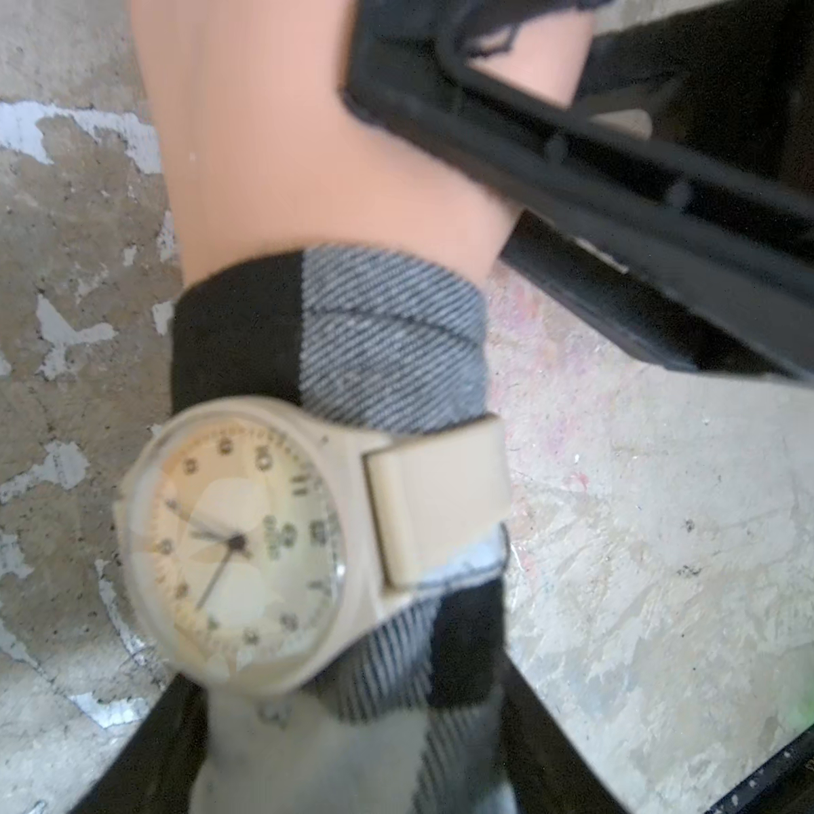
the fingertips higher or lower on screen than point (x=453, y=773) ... higher
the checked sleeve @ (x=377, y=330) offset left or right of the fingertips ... 0.3 centimeters to the right
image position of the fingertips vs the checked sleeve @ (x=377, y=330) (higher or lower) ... lower
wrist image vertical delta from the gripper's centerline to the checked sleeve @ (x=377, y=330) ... 6.7 centimeters up
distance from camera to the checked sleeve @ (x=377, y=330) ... 6.5 centimeters
